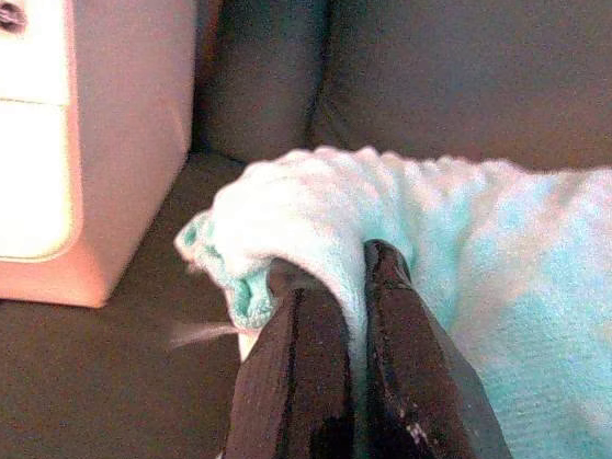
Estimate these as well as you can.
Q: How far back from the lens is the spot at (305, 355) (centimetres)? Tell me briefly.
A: The camera is separated from the spot at (305, 355) by 6.5cm.
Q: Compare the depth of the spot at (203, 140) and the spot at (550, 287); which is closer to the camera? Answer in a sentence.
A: Out of the spot at (203, 140) and the spot at (550, 287), closest to the camera is the spot at (550, 287).
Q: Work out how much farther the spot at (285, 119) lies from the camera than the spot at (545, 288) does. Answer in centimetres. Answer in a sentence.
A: The depth offset of the spot at (285, 119) relative to the spot at (545, 288) is 46.8cm.
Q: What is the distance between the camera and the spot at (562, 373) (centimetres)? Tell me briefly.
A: The depth of the spot at (562, 373) is 8.0cm.
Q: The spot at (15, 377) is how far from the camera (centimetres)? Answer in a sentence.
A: From where the picture was taken, the spot at (15, 377) is about 30.2cm away.
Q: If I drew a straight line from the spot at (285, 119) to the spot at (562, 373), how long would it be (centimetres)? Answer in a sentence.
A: The segment joining the spot at (285, 119) and the spot at (562, 373) has a length of 51.6cm.
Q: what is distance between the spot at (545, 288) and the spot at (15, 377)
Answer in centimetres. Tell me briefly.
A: The spot at (545, 288) and the spot at (15, 377) are 33.4cm apart.
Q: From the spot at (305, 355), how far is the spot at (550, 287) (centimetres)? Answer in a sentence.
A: As the crow flies, the spot at (305, 355) to the spot at (550, 287) is 6.2cm.
